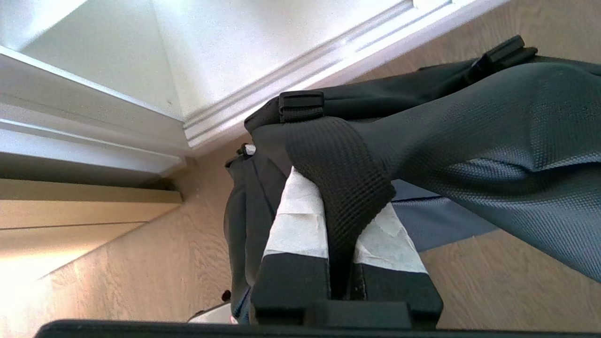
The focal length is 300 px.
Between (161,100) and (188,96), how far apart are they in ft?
0.289

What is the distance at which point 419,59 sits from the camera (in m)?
0.809

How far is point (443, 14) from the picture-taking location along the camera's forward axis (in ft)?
2.240

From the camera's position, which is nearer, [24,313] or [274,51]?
[274,51]

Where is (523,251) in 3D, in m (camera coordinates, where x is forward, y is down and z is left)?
(0.729, 0.204, -0.542)

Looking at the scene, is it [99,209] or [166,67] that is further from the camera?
[166,67]

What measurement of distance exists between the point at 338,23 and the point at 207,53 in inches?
16.28

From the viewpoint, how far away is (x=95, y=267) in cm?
105.7

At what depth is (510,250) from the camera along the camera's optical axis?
2.425 feet

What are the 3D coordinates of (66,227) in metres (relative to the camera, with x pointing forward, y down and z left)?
(0.769, 0.152, 0.603)

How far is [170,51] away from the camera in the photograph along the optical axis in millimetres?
991

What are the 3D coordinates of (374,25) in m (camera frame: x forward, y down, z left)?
(0.777, -0.370, -0.189)

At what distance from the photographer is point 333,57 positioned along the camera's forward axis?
80.5 cm

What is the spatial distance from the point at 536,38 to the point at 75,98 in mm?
1075

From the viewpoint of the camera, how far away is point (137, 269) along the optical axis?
1001mm

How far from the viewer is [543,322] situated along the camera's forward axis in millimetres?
697

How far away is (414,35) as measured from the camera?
74.1cm

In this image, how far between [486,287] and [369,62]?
639mm

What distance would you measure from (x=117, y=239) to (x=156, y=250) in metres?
0.171

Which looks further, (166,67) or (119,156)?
(166,67)

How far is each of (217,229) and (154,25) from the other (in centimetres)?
71.0
